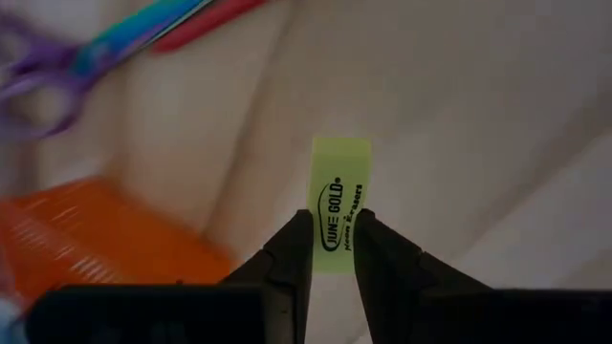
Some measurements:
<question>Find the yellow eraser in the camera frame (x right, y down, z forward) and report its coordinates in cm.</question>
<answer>(1.1, -0.3, 10.0)</answer>
